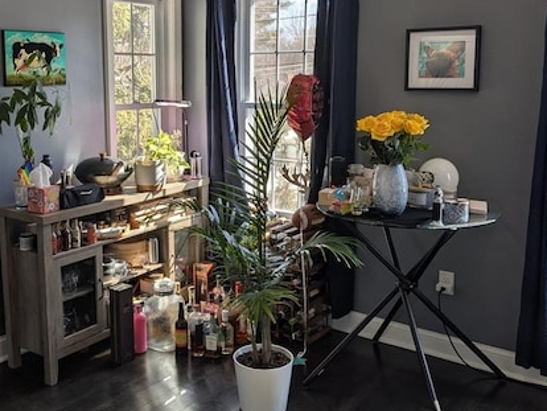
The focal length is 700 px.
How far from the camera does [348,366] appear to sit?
376 cm

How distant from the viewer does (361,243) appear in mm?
3558

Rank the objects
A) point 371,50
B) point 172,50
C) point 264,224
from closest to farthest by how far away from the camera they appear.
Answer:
point 264,224, point 371,50, point 172,50

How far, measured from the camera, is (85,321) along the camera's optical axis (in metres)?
3.73

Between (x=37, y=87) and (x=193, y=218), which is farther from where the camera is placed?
(x=193, y=218)

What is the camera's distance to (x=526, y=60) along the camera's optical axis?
3.42 m

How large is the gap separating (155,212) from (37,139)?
0.80 m

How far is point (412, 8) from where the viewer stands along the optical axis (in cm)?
371

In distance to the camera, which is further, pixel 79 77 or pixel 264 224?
pixel 79 77

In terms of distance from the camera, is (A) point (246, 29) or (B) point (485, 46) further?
(A) point (246, 29)

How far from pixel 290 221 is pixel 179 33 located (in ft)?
4.80

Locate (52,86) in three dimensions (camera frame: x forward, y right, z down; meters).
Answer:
(3.82, -1.24, -0.67)

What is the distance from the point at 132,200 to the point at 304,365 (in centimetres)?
129

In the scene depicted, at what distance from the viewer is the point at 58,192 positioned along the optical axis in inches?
136

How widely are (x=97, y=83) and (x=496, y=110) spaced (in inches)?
87.9

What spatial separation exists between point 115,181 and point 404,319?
1796 mm

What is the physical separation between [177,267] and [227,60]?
133cm

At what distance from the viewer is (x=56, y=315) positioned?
348 centimetres

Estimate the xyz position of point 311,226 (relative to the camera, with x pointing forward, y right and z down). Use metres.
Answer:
(4.00, 0.21, 0.12)

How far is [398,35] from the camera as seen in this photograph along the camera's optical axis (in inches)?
149

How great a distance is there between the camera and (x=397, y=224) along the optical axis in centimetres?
306

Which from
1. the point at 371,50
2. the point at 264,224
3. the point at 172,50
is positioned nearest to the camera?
the point at 264,224

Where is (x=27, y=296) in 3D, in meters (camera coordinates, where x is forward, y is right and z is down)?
(3.55, -1.28, 0.47)
